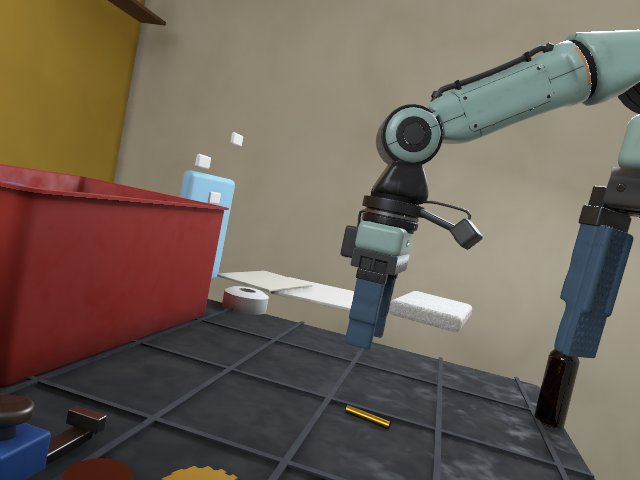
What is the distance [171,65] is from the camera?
252.3cm

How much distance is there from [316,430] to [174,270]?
383mm

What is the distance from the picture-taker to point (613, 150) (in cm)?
206.3

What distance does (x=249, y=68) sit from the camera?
2.426 metres

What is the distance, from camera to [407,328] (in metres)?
2.273

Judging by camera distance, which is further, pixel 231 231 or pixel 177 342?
pixel 231 231

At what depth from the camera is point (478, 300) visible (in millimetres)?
2199

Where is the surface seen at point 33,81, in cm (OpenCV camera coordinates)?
(-112.8, -62.4, 201.1)

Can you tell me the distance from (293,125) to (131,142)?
85.6cm

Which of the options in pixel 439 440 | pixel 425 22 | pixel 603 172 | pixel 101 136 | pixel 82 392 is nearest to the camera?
pixel 82 392

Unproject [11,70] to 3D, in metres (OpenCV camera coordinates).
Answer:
(-1.152, -0.633, 1.906)

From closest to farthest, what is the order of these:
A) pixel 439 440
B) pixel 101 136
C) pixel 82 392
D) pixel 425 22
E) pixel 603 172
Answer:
pixel 82 392, pixel 439 440, pixel 603 172, pixel 425 22, pixel 101 136

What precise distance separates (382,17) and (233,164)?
0.953 m

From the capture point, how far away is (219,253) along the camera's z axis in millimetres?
1386

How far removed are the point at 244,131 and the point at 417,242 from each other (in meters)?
0.970

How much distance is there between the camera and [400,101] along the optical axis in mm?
2261

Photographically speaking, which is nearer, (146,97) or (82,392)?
(82,392)

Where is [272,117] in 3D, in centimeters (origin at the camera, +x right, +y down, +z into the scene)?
(-22.4, -57.7, 240.4)

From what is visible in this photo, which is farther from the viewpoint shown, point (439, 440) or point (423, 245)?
point (423, 245)

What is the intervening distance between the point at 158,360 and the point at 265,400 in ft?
0.574

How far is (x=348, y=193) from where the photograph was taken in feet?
7.627

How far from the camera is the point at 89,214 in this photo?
24.34 inches

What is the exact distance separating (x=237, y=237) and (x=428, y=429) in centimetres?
188.6
